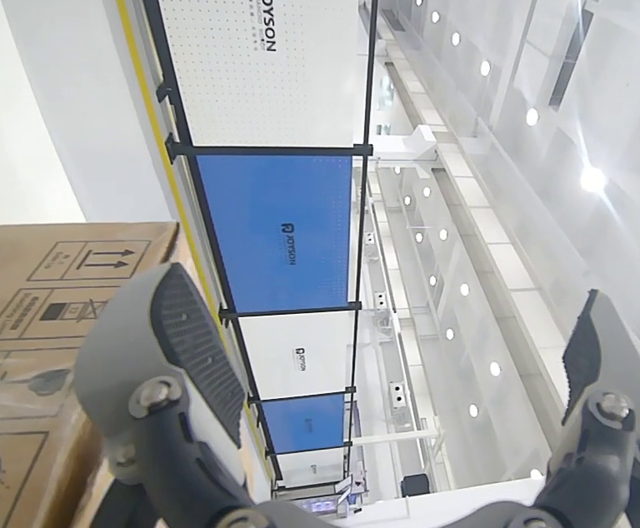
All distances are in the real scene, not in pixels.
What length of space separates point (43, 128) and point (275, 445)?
521.6cm

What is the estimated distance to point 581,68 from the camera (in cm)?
744.2

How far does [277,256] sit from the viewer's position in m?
3.003

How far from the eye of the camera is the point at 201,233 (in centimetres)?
286.9

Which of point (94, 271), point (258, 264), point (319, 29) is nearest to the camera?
point (94, 271)

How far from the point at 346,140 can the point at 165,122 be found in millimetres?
990

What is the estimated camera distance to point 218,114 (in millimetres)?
2304

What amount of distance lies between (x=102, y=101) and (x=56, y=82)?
0.987ft

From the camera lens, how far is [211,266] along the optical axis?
10.152 feet

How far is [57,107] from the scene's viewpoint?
1404 mm

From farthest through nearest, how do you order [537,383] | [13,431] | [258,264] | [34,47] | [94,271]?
[537,383], [258,264], [34,47], [94,271], [13,431]

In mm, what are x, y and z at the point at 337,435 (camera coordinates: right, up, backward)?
(217, -2157, -4940)

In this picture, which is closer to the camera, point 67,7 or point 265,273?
point 67,7

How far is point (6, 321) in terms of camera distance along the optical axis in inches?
7.40

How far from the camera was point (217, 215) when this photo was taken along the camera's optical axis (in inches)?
108.66

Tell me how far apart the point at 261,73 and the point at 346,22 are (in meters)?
0.505

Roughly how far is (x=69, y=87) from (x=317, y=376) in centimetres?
320.2

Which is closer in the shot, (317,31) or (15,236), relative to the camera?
(15,236)

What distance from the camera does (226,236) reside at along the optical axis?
287.8 cm

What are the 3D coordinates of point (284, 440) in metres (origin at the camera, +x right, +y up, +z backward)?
(-0.436, -2.168, -4.944)

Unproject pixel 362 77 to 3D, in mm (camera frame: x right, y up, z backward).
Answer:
(223, 1003, -2140)

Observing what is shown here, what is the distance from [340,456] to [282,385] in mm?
1982

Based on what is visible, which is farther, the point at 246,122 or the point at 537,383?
the point at 537,383
